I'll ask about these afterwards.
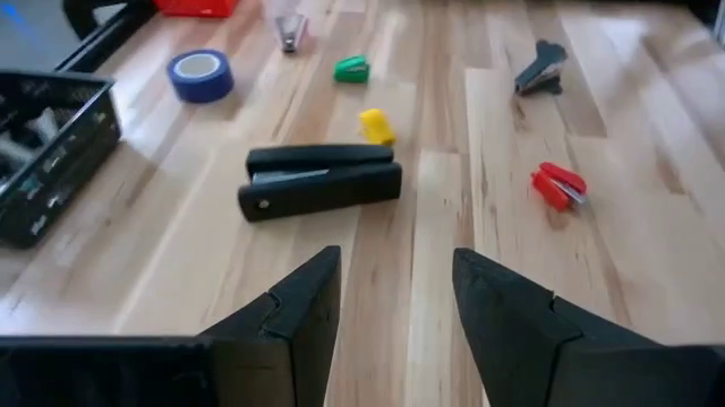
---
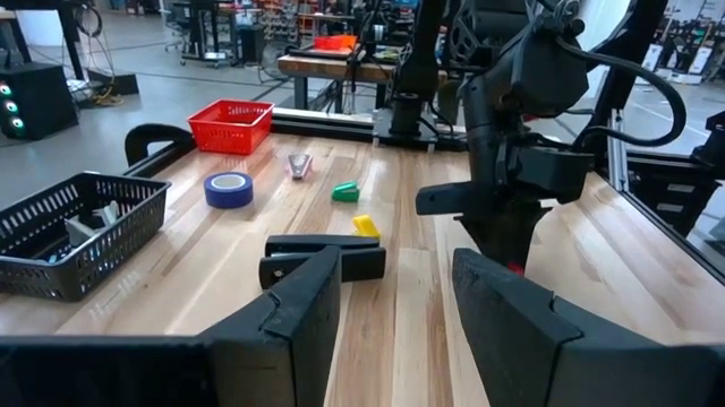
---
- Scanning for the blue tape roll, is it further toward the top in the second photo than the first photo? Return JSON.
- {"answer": "no"}
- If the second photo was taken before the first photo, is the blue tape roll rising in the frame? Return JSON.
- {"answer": "yes"}
